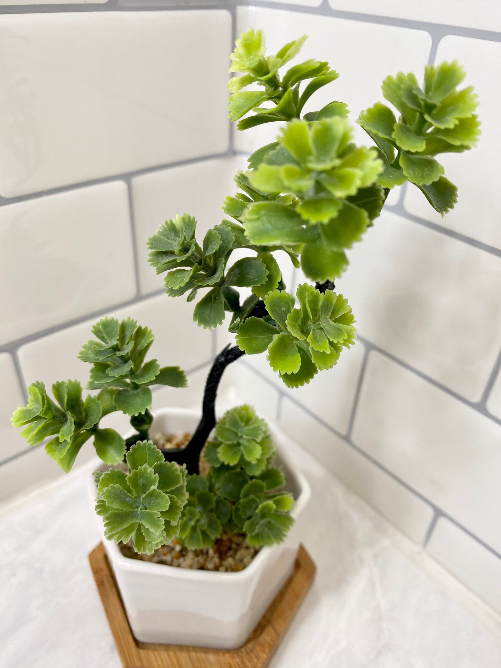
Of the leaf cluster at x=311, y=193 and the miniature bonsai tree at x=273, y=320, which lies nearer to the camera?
the leaf cluster

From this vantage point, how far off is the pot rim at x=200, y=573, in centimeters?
27.1 centimeters

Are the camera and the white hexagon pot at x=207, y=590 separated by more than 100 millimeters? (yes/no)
yes

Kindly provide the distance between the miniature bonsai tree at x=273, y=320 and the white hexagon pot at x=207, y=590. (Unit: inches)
4.4 inches

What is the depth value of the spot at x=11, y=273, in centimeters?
30.2 centimeters

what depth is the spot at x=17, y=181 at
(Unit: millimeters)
289 millimeters

